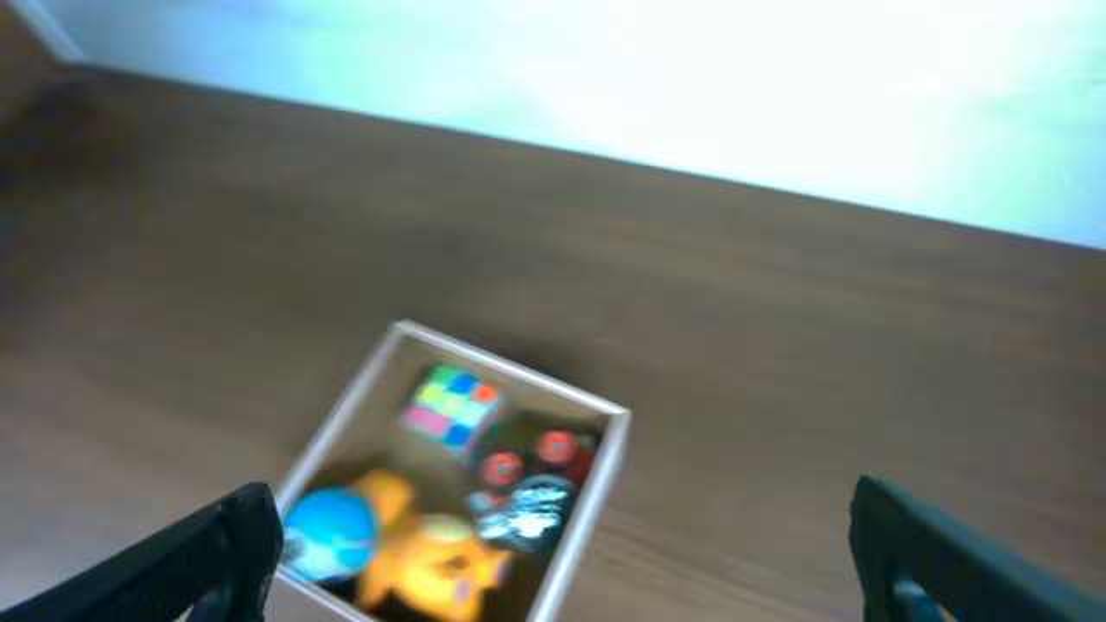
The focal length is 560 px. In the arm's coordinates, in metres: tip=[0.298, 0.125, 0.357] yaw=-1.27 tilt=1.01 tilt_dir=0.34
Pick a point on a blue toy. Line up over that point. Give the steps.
Blue toy: pixel (332, 517)
Where the gripper would land: below the image
Offset right in the image ≈ -0.152 m
Offset up in the image ≈ 0.059 m
Image right, in the arm's axes = (cos(yaw), sin(yaw)) = (cos(-1.27), sin(-1.27)) = (0.296, -0.955)
Image up, in the arm's axes = (-sin(yaw), cos(yaw)) = (0.955, 0.296)
Move = offset right × image right + offset up × image up = -0.152 × (0.296, -0.955) + 0.059 × (0.955, 0.296) = (0.011, 0.163) m
New position = tip + move = (0.298, 0.125) + (0.011, 0.163) = (0.309, 0.288) m
Length of the move = √(0.011² + 0.163²) = 0.163 m
Already lined up (within 0.02 m)? 0.163 ≥ 0.02, so no
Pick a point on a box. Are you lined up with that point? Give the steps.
Box: pixel (358, 434)
Where the gripper would land: below the image
Offset right in the image ≈ -0.161 m
Offset up in the image ≈ 0.128 m
Image right, in the arm's axes = (cos(yaw), sin(yaw)) = (cos(-1.27), sin(-1.27)) = (0.296, -0.955)
Image up, in the arm's axes = (-sin(yaw), cos(yaw)) = (0.955, 0.296)
Move = offset right × image right + offset up × image up = -0.161 × (0.296, -0.955) + 0.128 × (0.955, 0.296) = (0.075, 0.192) m
New position = tip + move = (0.298, 0.125) + (0.075, 0.192) = (0.373, 0.317) m
Length of the move = √(0.075² + 0.192²) = 0.206 m
Lined up (within 0.02 m)? 0.206 ≥ 0.02, so no
